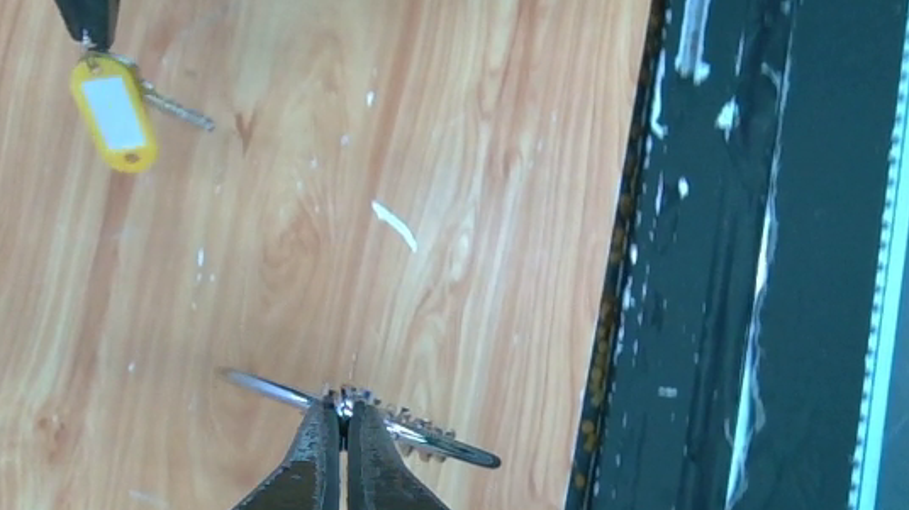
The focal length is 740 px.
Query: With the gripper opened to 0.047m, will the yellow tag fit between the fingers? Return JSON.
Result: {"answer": true}
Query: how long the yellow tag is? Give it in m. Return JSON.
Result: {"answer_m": 0.048}
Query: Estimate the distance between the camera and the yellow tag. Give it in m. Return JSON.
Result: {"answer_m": 0.253}
